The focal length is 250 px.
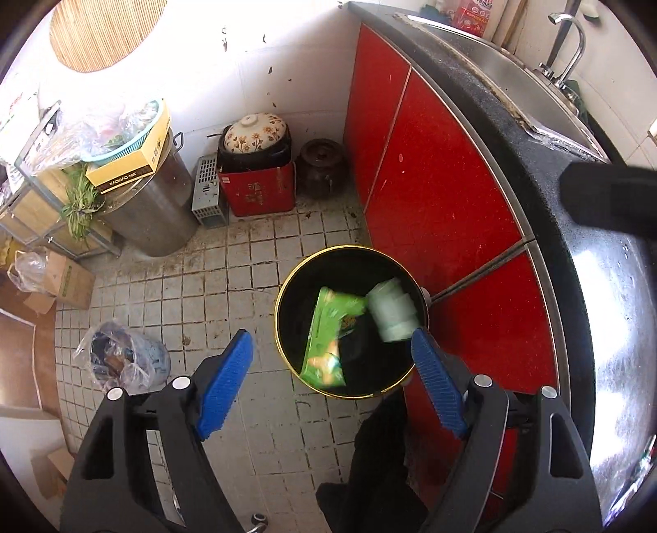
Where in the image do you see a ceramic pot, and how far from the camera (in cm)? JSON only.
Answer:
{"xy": [254, 135], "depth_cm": 71.8}

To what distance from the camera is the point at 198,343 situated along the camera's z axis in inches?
31.53

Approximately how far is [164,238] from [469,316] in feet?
3.307

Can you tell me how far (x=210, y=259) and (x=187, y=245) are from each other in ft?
0.445

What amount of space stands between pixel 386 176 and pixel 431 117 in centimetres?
27.5

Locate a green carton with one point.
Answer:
(327,336)

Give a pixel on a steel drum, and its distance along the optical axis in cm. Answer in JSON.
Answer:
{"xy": [152, 217], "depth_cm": 71.4}

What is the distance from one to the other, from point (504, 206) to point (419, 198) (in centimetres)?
23.5

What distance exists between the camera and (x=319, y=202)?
41.33 inches

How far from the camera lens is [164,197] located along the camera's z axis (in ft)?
2.311

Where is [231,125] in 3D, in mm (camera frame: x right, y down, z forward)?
(-363, -521, 776)

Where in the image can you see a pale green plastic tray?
(391,311)

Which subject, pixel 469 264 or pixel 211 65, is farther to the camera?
pixel 211 65

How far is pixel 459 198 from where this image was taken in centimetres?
33.2

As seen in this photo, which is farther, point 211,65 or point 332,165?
point 332,165

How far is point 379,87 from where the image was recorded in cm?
52.3

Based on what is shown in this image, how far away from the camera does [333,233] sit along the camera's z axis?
1001 mm

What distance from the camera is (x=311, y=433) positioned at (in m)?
0.719

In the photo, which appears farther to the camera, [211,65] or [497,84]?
[211,65]

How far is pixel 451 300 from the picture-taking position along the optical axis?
39.7 cm

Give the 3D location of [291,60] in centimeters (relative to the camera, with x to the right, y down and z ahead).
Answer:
(-12.7, -68.4, 62.4)
